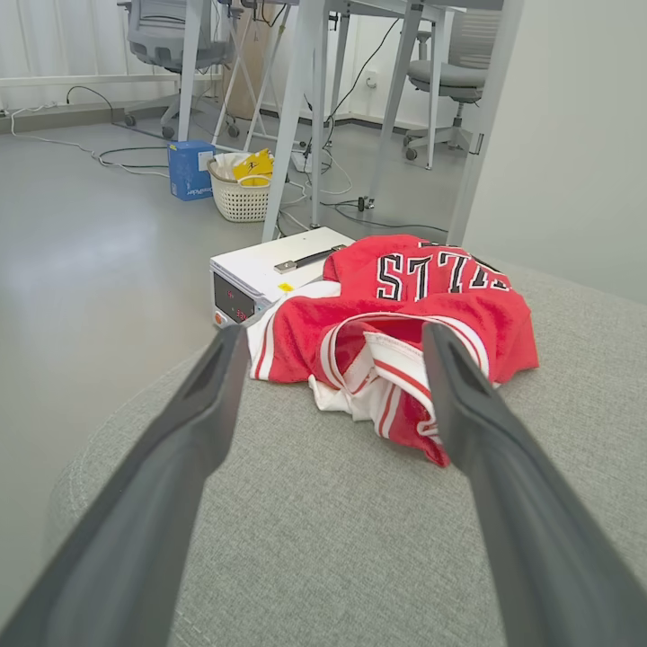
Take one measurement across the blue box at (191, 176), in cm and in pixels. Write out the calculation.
True size ≈ 21.7 cm
Edge pixels: (191, 140), (191, 199)
Size in the image = 199 - 140 = 59 px
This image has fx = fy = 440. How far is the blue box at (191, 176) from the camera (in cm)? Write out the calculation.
Distance = focal length * true size / size in the image = 440 * 21.7 / 59 = 161.8 cm
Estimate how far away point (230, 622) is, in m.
0.208
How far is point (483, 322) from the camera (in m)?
0.288
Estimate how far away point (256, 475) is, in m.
0.264
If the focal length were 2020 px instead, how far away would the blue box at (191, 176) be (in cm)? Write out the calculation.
Distance = focal length * true size / size in the image = 2020 * 21.7 / 59 = 742.9 cm
